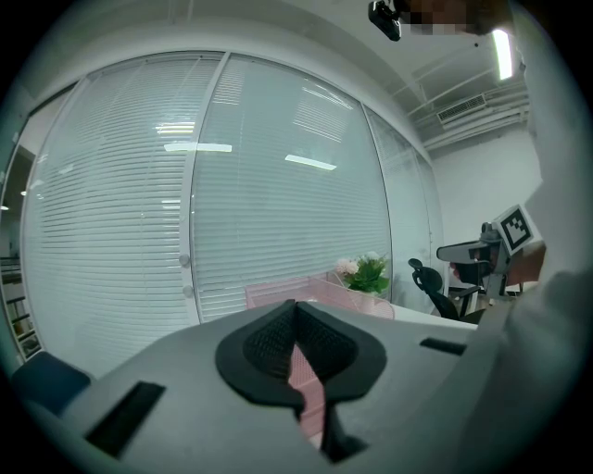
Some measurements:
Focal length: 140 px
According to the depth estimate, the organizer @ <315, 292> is 450 millimetres from the camera.
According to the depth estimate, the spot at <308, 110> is 617 millimetres from the camera.
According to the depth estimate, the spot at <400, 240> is 919 millimetres from the camera.
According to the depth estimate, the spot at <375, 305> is 255 millimetres from the camera.
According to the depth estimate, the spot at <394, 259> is 849 millimetres from the camera.
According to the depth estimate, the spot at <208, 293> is 380 millimetres from the camera.
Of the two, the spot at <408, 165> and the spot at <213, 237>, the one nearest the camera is the spot at <213, 237>.
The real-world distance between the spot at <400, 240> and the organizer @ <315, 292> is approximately 879 millimetres.
